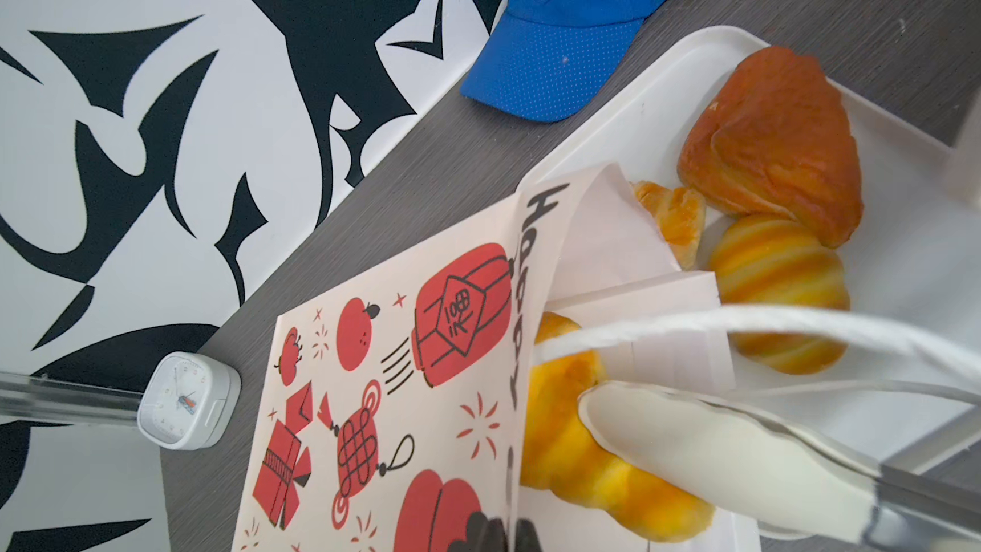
Operator: in this photo, which way does the paper bag near (386, 443) have to slide to end up at the yellow croissant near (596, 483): right or left?
Robot: Right
Operator: Is the width of the small white clock smaller than 7 cm?
Robot: No
Operator: The paper bag near (386, 443) is fixed. To meet it, should the small white clock go farther from the camera or closer to the camera? Reply with one of those two words.
Robot: Closer
